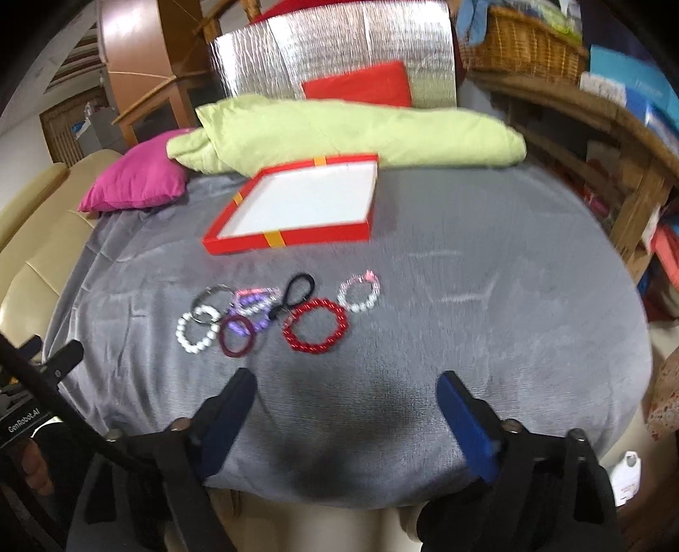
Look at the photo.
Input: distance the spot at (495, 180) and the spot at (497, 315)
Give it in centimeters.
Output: 34.0 cm
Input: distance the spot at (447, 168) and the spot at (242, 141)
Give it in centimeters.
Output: 45.3 cm
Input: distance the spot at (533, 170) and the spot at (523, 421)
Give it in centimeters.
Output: 55.2 cm
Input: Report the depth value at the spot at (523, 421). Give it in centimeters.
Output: 16.8 cm
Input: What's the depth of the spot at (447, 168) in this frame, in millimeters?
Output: 465 mm
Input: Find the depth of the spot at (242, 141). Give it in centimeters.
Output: 47.7 cm
